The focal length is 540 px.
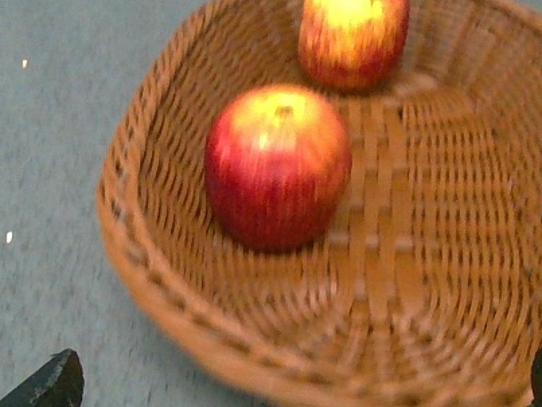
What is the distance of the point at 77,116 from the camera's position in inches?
14.30

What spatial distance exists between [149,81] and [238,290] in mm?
117

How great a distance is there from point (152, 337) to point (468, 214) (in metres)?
0.18

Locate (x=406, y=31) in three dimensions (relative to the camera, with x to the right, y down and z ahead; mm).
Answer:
(86, -109, 354)

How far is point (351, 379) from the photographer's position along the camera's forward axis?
0.476 feet

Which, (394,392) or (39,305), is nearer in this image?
(394,392)

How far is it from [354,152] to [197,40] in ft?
0.37

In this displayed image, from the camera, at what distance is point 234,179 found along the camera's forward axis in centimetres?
23.2

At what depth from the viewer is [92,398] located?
210 millimetres

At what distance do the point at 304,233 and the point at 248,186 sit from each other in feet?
0.13

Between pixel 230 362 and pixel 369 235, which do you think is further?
pixel 369 235

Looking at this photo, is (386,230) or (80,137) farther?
(80,137)

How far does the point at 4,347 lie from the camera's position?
0.739 ft

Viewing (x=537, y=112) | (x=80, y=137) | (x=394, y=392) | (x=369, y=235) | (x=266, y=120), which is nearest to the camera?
(x=394, y=392)

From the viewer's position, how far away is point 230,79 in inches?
13.74

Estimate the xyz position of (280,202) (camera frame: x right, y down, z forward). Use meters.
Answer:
(0.004, 0.000, 0.233)

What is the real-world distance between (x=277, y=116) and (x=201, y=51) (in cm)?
10.9

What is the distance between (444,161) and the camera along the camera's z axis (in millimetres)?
326

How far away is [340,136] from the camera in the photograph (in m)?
0.25

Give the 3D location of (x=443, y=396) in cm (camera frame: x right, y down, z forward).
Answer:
(4.6, 5.2, 14.2)

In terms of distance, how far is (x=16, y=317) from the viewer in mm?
237

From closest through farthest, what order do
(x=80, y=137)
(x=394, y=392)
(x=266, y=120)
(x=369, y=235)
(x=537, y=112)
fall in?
(x=394, y=392) → (x=266, y=120) → (x=369, y=235) → (x=537, y=112) → (x=80, y=137)

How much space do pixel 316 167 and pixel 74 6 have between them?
1.223 feet
